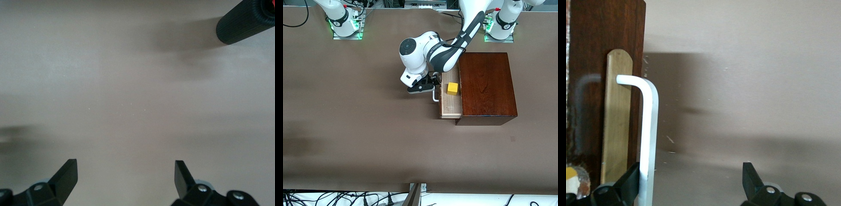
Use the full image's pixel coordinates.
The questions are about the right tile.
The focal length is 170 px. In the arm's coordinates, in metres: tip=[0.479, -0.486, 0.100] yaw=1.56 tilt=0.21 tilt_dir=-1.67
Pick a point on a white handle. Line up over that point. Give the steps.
White handle: at (650, 128)
Going straight down, the gripper lands at: (712, 138)
Gap right in the image: about -0.025 m
Gap up in the image: about 0.047 m
Image right, in the arm's axes = (cos(yaw), sin(yaw)) = (cos(1.56), sin(1.56)) = (0.011, 1.000)
Image up, in the arm's axes = (-sin(yaw), cos(yaw)) = (-1.000, 0.011)
Move = gap right * image right + gap up * image up = -0.025 * (0.011, 1.000) + 0.047 * (-1.000, 0.011) = (-0.047, -0.024) m
New position = tip + move = (0.479, -0.486) + (-0.047, -0.024) = (0.432, -0.510) m
Distance to move = sqrt((-0.047)^2 + (-0.024)^2) = 0.053 m
Lined up before moving (within 0.02 m)? 0.053 >= 0.02, so no
